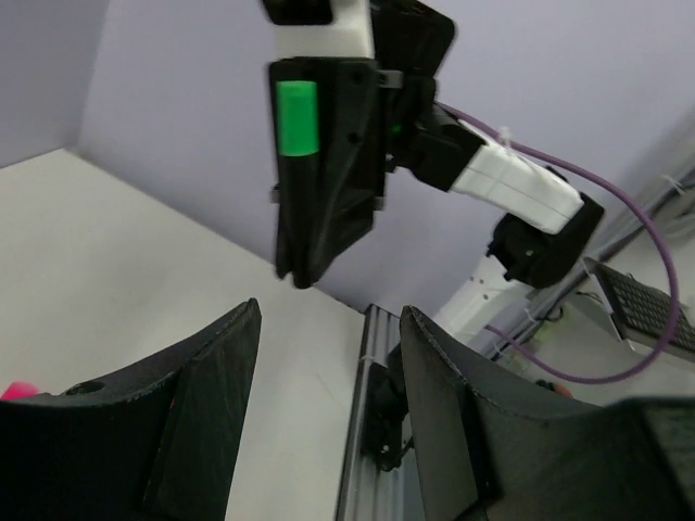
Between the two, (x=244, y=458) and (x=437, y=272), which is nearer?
(x=244, y=458)

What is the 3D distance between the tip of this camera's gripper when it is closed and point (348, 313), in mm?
767

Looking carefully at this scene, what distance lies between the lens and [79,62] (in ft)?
2.505

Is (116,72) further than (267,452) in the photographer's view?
Yes

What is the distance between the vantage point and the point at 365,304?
1.005 m

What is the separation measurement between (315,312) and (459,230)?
342 mm

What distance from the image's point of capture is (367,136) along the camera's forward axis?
10.10 inches

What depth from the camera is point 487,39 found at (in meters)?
0.712

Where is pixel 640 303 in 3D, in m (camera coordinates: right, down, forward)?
(0.539, 0.073, 0.770)

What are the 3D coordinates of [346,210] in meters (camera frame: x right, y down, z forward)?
(0.001, -0.032, 0.254)

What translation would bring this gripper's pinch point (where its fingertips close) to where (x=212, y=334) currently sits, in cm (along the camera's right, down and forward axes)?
(-2.9, 0.1, -4.0)

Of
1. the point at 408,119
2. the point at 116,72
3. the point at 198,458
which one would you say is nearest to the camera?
the point at 198,458

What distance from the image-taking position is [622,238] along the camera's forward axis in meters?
0.789

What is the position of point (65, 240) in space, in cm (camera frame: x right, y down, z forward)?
(-44.2, -3.6, 66.3)

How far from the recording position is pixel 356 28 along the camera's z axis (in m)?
0.246

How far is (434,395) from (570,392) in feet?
3.968

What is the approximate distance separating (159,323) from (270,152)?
0.403 metres

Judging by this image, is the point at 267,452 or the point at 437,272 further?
the point at 437,272

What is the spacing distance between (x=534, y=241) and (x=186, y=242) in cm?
61.2

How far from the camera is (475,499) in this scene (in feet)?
0.235

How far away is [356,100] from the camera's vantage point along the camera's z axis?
23.3cm

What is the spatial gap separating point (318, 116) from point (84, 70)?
0.765 m

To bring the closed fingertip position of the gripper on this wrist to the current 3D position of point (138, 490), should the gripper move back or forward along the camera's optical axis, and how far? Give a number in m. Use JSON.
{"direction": "back", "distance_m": 0.081}

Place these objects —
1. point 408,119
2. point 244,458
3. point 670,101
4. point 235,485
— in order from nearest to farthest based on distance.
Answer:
point 408,119 → point 235,485 → point 244,458 → point 670,101

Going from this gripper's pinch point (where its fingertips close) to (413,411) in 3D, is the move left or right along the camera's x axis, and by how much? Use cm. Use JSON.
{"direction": "right", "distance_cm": 2.5}

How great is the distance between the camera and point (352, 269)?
96.2cm

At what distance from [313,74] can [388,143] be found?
0.064 meters
